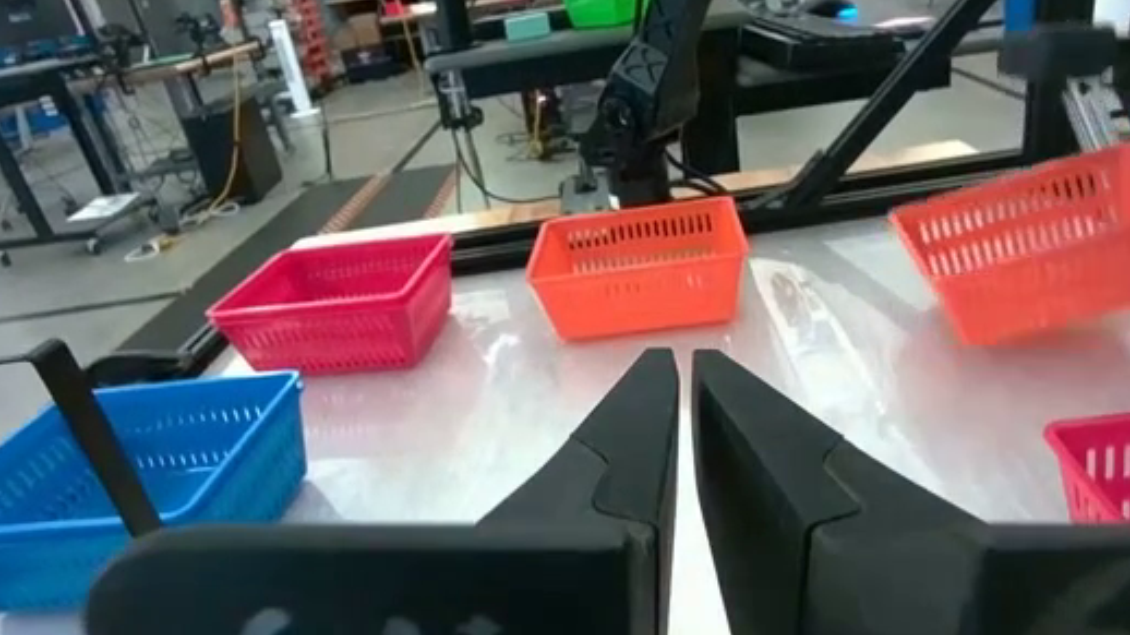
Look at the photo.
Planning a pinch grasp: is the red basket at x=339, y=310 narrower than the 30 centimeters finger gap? Yes.
